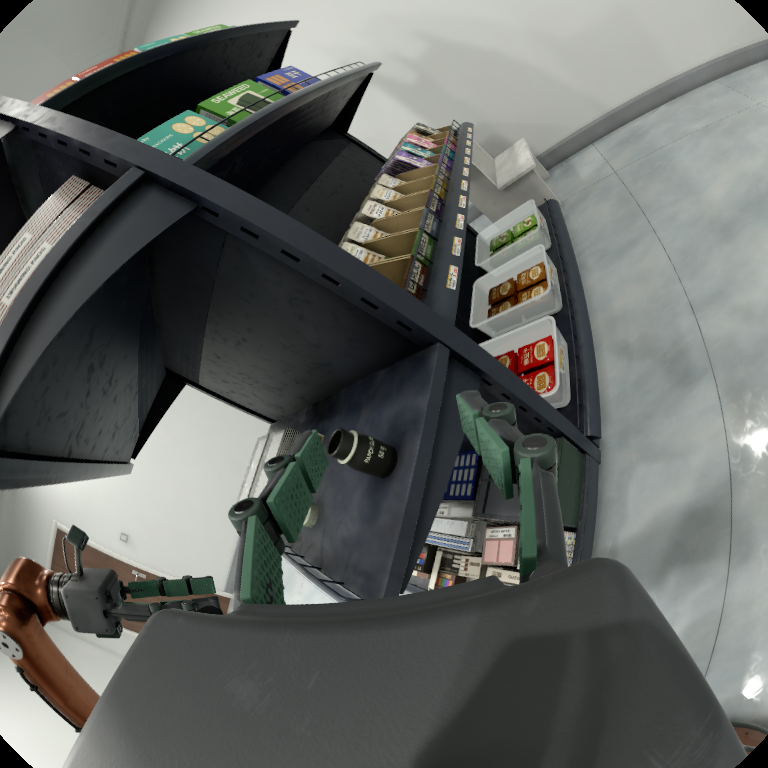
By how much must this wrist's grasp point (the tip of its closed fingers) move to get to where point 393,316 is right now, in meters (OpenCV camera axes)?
(0.007, -0.108, 0.178)

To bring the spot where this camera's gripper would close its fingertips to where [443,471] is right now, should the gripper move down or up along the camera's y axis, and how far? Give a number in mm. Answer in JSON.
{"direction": "down", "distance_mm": 65}

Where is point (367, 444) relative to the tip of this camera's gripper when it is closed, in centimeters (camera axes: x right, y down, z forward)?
(-2.0, 2.8, 14.4)

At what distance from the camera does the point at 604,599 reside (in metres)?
0.03

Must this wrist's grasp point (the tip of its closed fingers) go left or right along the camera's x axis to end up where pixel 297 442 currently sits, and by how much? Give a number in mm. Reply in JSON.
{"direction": "left", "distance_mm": 52}

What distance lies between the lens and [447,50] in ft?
2.75

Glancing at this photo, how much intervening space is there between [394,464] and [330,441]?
71 millimetres

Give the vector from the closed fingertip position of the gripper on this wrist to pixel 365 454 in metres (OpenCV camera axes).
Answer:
(-0.022, 0.038, 0.139)

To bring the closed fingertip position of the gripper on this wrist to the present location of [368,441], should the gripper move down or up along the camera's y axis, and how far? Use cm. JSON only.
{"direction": "down", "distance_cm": 2.6}

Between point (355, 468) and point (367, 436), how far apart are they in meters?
0.04

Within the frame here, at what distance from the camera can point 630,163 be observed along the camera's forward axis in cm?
78.4

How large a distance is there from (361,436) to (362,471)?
0.121 feet

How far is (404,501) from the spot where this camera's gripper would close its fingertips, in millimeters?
146

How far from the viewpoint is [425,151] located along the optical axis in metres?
0.72

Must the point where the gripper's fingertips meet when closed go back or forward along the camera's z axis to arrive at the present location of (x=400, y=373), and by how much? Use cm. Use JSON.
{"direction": "forward", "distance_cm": 24.1}

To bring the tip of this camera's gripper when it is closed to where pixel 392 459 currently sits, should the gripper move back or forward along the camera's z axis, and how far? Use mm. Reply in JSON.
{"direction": "forward", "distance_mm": 154}

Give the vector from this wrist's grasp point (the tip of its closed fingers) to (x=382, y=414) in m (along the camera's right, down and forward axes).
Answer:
(-0.005, 0.007, 0.232)

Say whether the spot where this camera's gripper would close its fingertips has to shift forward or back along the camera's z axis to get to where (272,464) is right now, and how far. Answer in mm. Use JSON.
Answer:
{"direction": "back", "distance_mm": 22}

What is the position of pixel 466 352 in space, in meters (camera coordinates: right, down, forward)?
(0.105, -0.040, 0.387)

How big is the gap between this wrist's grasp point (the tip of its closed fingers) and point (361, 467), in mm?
154
